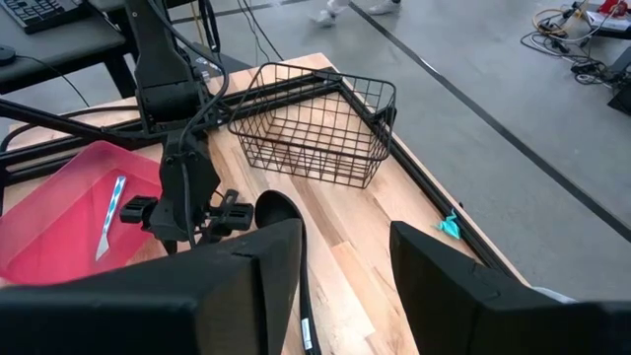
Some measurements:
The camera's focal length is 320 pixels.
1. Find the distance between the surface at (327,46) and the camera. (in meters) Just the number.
2.598
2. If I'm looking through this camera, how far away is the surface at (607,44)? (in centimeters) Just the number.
282.2
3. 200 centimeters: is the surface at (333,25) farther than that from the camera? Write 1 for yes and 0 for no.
1
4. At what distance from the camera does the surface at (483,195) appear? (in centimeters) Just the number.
174.5
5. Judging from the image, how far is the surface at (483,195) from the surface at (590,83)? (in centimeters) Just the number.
163.2
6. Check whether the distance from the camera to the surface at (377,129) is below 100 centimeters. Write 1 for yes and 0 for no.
1
